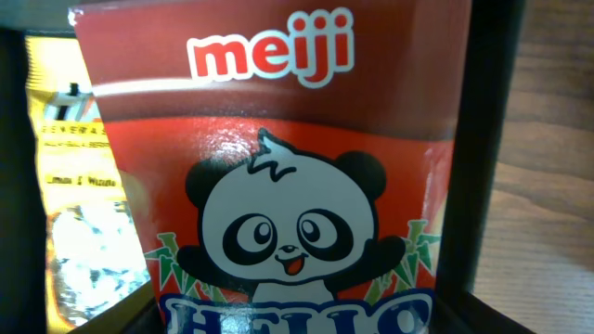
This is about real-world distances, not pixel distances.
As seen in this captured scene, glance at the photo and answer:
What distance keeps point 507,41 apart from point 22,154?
0.785 ft

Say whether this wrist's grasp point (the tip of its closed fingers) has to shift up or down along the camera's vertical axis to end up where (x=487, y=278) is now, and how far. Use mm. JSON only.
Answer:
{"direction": "down", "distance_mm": 31}

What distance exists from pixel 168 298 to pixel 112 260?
9.9 cm

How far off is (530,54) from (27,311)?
0.911ft

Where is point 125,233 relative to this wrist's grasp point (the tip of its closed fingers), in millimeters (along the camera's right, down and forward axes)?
(-76, -4, 41)

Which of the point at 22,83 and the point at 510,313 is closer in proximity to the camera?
the point at 22,83

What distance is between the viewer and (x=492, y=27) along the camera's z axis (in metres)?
0.143

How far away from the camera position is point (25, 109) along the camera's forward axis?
5.58 inches

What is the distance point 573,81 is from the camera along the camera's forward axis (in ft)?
0.486

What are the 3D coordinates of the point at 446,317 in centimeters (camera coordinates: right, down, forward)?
(3.5, 3.5, 6.9)

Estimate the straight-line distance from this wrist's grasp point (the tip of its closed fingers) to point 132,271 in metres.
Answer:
0.091

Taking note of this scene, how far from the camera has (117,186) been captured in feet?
0.432

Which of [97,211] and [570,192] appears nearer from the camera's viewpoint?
[97,211]

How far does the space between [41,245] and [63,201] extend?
3.8 cm

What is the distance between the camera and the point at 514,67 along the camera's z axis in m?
0.148

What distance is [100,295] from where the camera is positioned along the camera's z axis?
0.147m

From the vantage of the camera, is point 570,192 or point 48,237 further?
point 570,192

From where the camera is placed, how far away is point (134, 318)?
0.065 metres

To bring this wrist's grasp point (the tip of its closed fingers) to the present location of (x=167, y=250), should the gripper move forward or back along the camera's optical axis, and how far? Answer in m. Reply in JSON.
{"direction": "back", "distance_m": 0.033}

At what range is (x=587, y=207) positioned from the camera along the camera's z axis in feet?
0.535

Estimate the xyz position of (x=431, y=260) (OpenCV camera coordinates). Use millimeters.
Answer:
(28, 20, 62)

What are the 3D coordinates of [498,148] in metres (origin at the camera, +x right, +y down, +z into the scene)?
(0.108, -0.009, 0.157)

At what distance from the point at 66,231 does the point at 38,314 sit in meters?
0.052

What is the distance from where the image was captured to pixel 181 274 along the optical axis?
0.062 m

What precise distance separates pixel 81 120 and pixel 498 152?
206 millimetres
